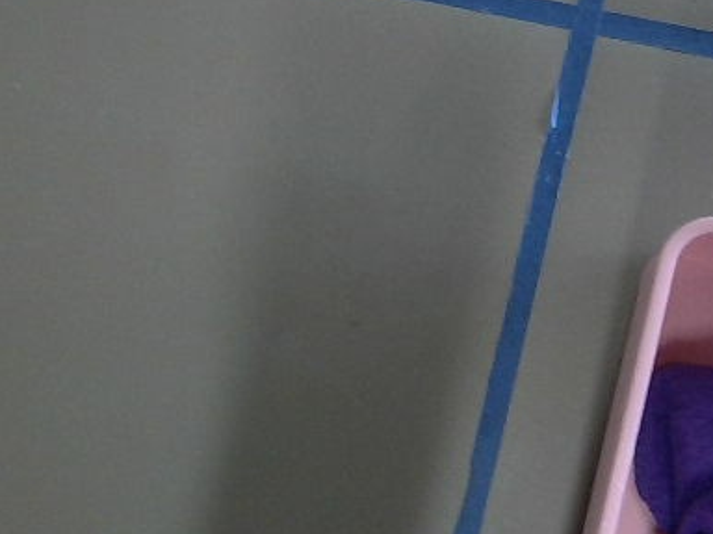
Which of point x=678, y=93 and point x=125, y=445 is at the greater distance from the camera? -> Point x=125, y=445
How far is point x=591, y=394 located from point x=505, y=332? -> ~0.040 m
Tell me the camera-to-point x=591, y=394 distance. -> ~0.329 m
